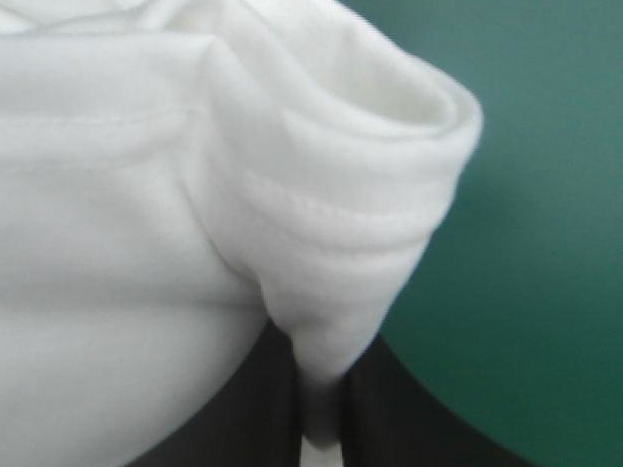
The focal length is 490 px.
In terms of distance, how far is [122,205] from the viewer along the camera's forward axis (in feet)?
0.420

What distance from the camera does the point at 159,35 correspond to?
0.384 ft

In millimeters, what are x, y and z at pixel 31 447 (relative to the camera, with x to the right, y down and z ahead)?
(-72, 55, 131)

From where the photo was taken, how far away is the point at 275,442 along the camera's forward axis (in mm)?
68

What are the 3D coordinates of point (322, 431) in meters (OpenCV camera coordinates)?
(0.002, 0.043, 0.111)

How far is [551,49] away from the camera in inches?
4.63

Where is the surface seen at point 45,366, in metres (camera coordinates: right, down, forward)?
(-0.069, 0.034, 0.131)

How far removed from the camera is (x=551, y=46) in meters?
0.117

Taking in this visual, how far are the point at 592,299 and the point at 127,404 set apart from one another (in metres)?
0.130

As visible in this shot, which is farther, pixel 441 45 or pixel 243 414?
pixel 441 45

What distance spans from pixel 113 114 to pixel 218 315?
0.189 ft

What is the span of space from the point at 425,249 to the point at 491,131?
36 millimetres

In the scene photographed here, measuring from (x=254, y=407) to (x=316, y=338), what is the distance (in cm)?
2.8

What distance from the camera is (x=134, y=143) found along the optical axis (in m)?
0.126

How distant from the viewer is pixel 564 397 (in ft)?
0.510

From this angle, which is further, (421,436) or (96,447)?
(96,447)

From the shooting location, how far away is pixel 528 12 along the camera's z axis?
0.377ft

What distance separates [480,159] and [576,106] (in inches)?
1.01

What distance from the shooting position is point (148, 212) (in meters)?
0.128

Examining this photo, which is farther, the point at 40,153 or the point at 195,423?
the point at 40,153

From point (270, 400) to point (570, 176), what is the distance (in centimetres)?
9.8
